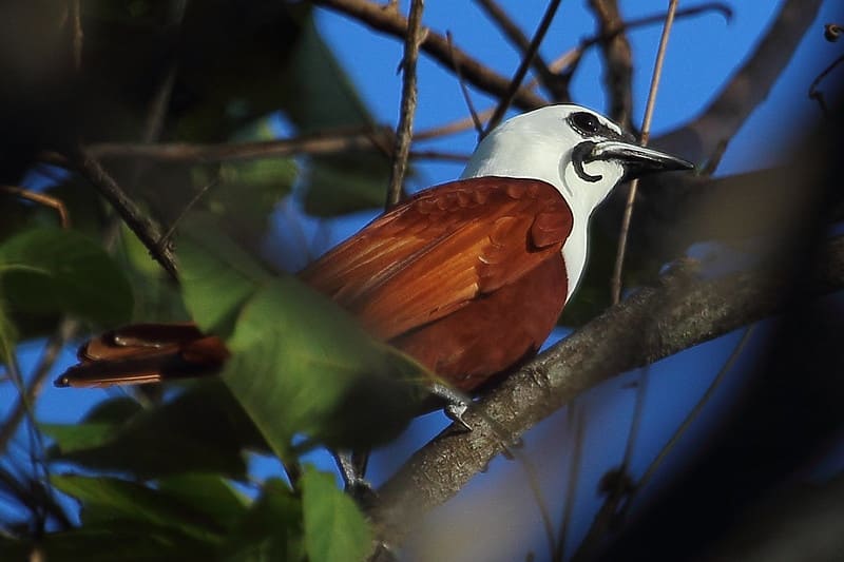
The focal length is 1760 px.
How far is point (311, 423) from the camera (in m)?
0.660
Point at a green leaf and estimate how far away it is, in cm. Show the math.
Location: (296, 352)
Endpoints: (180, 249), (394, 434)
Apparent span = √((394 - 180)² + (434 - 249)²) = 283 px
Physical span ≈ 10.5 cm
Depth = focal length × physical span / apparent span = 1760 × 10.5 / 283 = 65.3 cm
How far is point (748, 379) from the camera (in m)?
0.503
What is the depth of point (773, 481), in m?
0.496
